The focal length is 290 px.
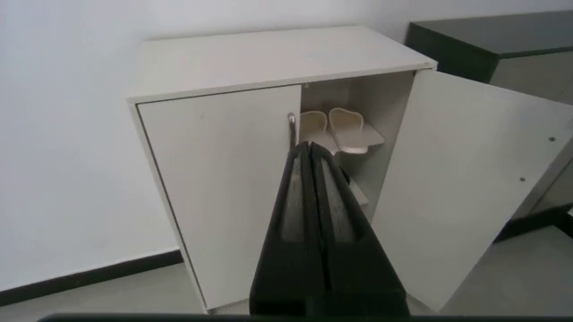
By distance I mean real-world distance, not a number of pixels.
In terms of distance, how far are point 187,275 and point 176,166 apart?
66.9cm

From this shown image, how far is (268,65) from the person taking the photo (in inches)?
18.32

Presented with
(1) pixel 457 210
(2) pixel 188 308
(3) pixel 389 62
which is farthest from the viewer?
(2) pixel 188 308

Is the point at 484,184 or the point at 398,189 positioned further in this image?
the point at 398,189

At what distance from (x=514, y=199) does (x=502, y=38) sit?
1.153ft

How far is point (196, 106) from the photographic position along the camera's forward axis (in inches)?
16.02

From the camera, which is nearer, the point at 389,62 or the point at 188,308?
the point at 389,62

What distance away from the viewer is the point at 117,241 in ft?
2.91

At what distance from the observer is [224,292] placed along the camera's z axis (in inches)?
29.10

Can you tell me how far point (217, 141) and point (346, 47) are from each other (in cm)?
30.2

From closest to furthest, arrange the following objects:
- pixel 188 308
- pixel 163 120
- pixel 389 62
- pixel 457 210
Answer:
pixel 163 120
pixel 389 62
pixel 457 210
pixel 188 308

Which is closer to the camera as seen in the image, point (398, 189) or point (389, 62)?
point (389, 62)

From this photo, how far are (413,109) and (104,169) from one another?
0.73m

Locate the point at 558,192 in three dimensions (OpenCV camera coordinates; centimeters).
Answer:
(100.2, 10.4, 105.8)

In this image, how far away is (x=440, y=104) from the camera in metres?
0.52

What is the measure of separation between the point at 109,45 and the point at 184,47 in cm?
16.6

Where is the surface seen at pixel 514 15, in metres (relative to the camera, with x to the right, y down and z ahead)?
(0.631, -0.410, 0.795)

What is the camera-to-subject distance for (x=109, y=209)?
2.652ft

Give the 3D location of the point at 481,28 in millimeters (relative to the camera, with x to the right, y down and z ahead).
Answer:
(463, -322, 681)

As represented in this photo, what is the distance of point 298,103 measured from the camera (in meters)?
0.46

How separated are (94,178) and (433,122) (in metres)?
0.79

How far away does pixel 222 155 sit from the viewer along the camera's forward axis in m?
0.47

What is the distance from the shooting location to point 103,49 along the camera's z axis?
22.69 inches
